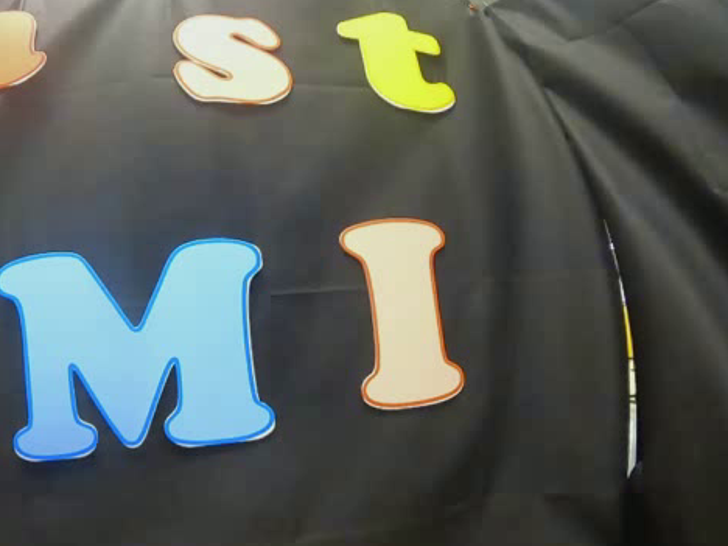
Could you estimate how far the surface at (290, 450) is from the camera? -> 0.604 metres
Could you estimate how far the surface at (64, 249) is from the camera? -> 0.555 metres
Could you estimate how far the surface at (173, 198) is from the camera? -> 0.633 metres
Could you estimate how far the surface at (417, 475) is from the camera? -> 0.667 metres
